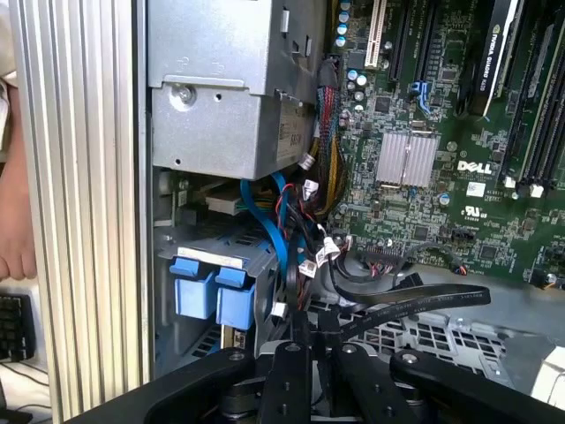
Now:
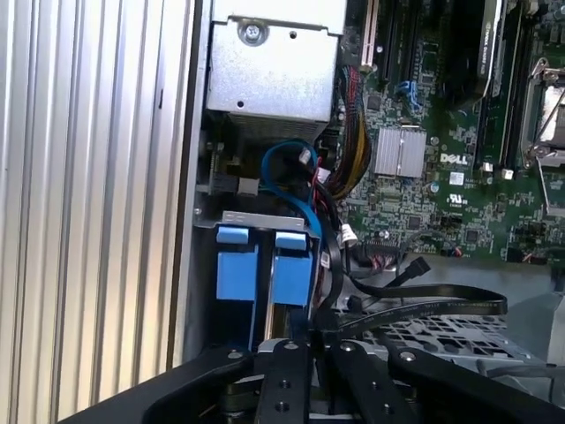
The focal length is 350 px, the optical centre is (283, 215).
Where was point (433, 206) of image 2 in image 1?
[445, 217]
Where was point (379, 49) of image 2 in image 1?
[387, 46]
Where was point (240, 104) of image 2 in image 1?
[178, 162]
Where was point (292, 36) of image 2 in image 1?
[218, 97]
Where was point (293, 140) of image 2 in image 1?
hidden
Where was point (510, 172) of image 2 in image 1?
[540, 189]
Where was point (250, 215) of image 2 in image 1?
[199, 251]
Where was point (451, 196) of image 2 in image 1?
[467, 208]
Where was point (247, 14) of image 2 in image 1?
[177, 80]
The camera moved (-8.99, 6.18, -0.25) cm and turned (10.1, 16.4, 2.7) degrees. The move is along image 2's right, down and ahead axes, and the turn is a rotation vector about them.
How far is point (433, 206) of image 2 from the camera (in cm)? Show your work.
Same point in image 1: (445, 217)
Lens distortion: small
With the camera's turn undone = (445, 217) rotated by (-10.1, -16.4, -2.7) degrees = (337, 272)
Parallax in x = 337 - 433 = -96 px
Pixels from centre = 337 - 283 = 54 px
Depth = (focal length * move right - pixels from centre * move ahead) / parallax = (350 * (-8.99) - 54 * (-0.25)) / (-96) = (-3146.5 - (-13.5)) / (-96) = -3133 / (-96) = 32.6 cm
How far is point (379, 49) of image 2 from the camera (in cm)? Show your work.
Same point in image 1: (387, 46)
Lens distortion: small
With the camera's turn undone = (387, 46) rotated by (-10.1, -16.4, -2.7) degrees = (275, 120)
Parallax in x = 275 - 379 = -104 px
Pixels from centre = 275 - 283 = -8 px
Depth = (focal length * move right - pixels from centre * move ahead) / parallax = (350 * (-8.99) - (-8) * (-0.25)) / (-104) = (-3146.5 - 2) / (-104) = -3148.5 / (-104) = 30.3 cm
